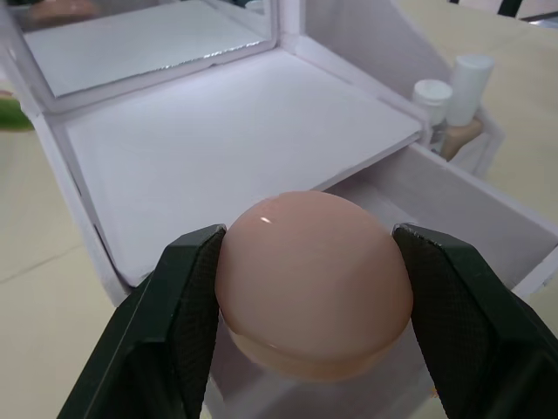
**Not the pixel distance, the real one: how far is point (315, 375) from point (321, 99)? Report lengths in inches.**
6.2 in.

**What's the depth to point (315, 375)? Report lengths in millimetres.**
80 mm.

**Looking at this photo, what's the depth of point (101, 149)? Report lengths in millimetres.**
168 mm.

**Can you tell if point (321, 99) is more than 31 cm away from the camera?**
Nope.

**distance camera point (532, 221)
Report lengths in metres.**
0.139 m.

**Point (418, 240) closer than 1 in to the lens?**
Nope.

